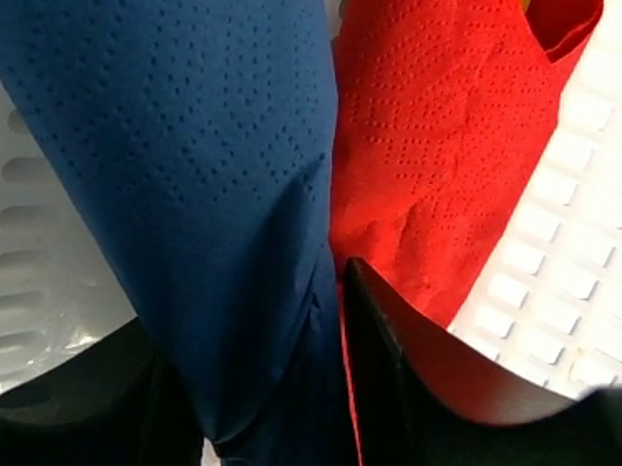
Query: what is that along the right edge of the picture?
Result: white plastic with a square grid pattern
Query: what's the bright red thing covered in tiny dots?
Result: dimpled fabric, possibly a bag
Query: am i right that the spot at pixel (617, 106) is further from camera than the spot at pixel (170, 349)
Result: yes
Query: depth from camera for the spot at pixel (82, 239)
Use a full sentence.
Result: Looking through the camera, the spot at pixel (82, 239) is about 12.2 cm away.
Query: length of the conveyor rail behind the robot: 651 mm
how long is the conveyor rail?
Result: The conveyor rail is 651 mm long.
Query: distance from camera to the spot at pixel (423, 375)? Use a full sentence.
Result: From where the picture was taken, the spot at pixel (423, 375) is about 8.3 cm away.
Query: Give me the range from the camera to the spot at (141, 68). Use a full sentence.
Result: The range from the camera to the spot at (141, 68) is 7.3 cm.
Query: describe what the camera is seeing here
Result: A black gripper at the bottom edge is up against blue and red dimpled fabric, with white slotted and gridded plastic behind.
